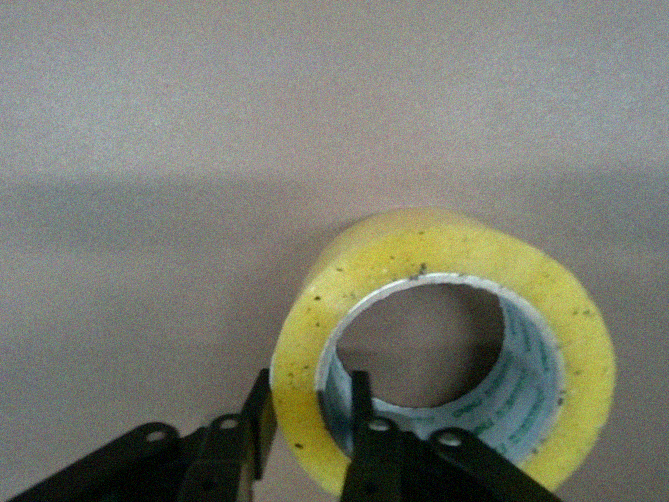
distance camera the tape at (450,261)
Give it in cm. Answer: 11.5
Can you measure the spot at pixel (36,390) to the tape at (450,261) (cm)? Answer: 20.1
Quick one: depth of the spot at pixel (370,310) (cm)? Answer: 17.2
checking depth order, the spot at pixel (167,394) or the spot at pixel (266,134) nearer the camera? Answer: spot at pixel (266,134)
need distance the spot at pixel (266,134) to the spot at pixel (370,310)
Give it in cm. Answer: 8.3
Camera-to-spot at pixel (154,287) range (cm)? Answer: 17.5
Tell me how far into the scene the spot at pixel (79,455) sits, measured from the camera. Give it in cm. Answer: 19.8
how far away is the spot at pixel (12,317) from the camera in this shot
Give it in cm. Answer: 18.3
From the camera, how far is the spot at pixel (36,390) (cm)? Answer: 19.1
